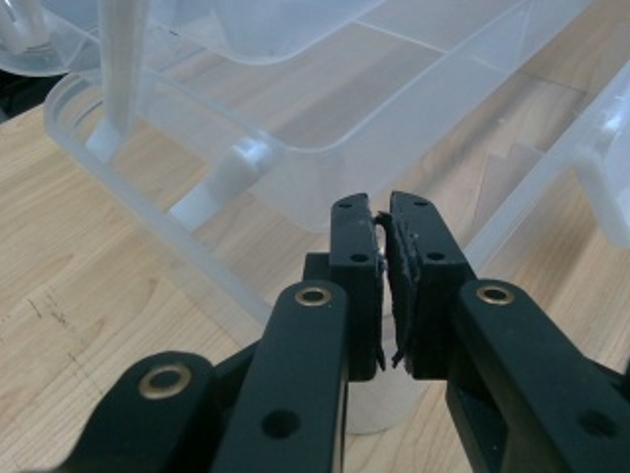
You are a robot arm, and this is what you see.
The range from the camera to the surface at <28, 336> is twenty-four centimetres.
Checking the surface at <587, 213> against the surface at <26, 430>, the farther from the camera turns out to be the surface at <587, 213>.
From the lens, the surface at <522, 154> is about twenty-eight centimetres away.
The vector from the surface at <522, 154> to the surface at <46, 160> has a length of thirty-five centimetres.
The surface at <510, 361> sits six centimetres from the camera.
The camera's distance to the surface at <520, 166> comes out to twenty-seven centimetres.
